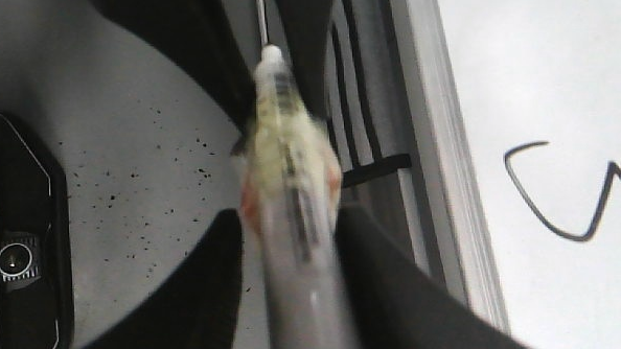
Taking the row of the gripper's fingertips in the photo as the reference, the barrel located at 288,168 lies above it.
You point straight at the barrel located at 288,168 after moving 0.001 m to the left and 0.019 m up.
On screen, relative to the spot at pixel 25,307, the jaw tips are higher.
